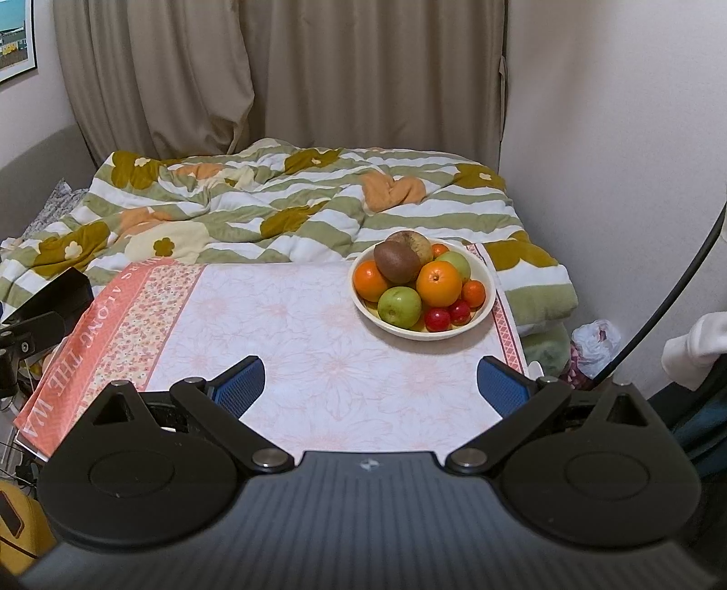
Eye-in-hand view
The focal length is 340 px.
dist the smaller orange fruit seen at 474,292 to the brownish pear seen at 416,242	4.1 inches
dist the floral cloth seen at 150,309 to the brown kiwi seen at 396,262	15.2 inches
dist the green apple seen at 400,306 to the pale green fruit seen at 456,263	4.4 inches
